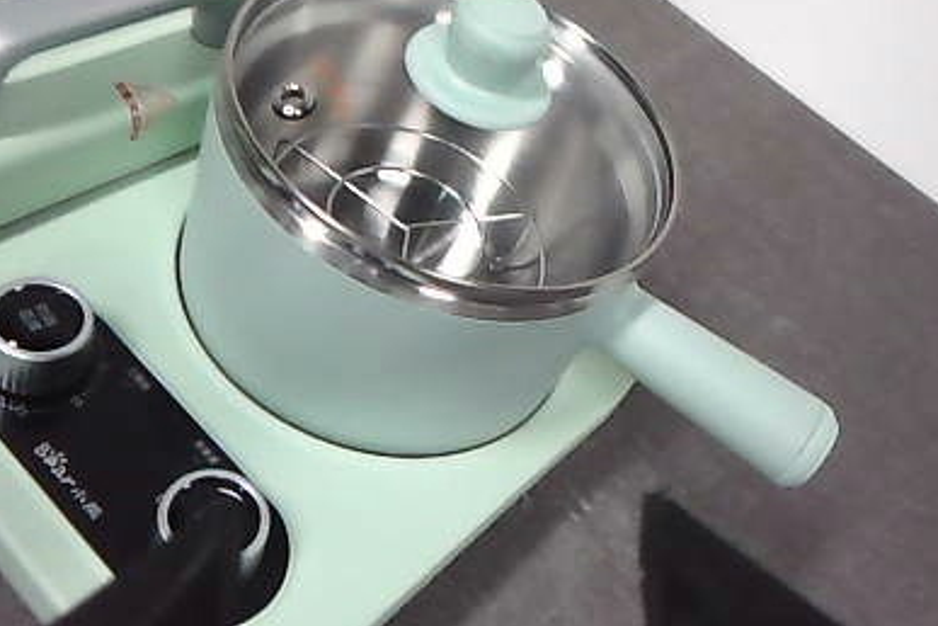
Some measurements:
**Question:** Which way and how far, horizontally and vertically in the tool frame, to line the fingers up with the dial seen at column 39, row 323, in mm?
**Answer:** Shift 123 mm left and 64 mm down.

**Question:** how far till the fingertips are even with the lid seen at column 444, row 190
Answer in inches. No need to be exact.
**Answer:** The lid seen at column 444, row 190: 11 in.

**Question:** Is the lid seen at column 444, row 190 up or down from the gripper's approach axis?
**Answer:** Shift down.

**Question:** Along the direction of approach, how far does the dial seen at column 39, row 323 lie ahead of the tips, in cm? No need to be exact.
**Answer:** The dial seen at column 39, row 323: 20 cm.

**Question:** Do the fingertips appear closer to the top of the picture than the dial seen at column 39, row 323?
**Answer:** No.

